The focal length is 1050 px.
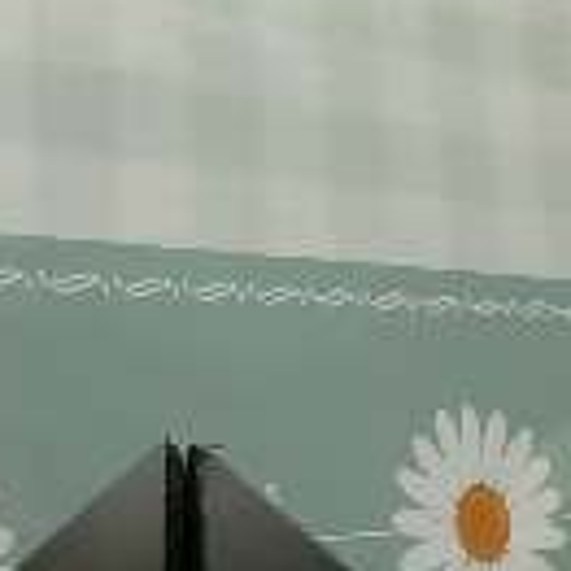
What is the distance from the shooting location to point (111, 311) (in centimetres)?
43.7

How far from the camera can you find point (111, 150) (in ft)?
1.482

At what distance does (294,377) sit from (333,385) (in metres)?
0.023

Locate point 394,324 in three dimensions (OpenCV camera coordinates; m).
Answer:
(0.054, 0.020, 0.526)

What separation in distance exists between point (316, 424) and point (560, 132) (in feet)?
0.839

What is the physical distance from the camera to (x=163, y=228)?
18.09 inches

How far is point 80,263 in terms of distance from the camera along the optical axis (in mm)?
433

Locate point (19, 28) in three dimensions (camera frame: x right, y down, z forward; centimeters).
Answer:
(-11.2, -10.9, 43.8)

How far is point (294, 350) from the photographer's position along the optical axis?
1.599 feet

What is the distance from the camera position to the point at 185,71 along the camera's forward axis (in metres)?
0.483

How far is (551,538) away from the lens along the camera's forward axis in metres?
0.561

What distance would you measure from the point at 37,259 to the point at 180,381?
0.081m

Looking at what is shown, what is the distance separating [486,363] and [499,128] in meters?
0.136

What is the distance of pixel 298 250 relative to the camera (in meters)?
0.501

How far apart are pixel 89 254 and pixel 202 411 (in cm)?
8.4

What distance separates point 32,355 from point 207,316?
0.085 meters

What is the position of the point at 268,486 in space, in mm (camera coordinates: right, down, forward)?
(-8, 89, 463)

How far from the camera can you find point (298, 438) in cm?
47.9
